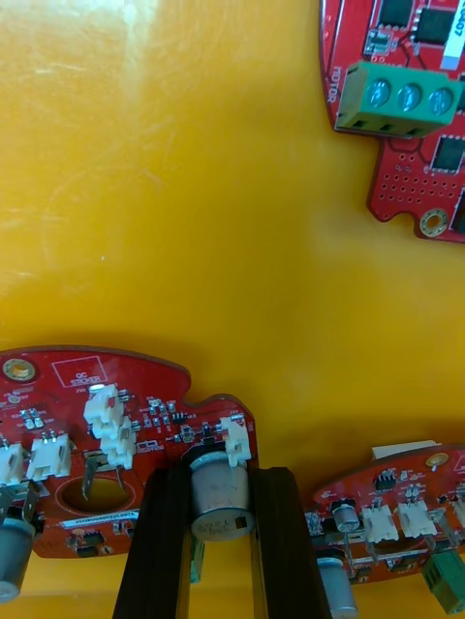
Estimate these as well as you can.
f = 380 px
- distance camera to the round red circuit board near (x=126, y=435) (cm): 9.2
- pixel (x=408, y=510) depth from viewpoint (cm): 11.1
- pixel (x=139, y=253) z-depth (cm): 8.4
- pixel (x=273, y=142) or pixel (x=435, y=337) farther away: pixel (x=435, y=337)
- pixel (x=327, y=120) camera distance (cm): 7.6
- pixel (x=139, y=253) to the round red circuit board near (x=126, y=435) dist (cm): 4.4
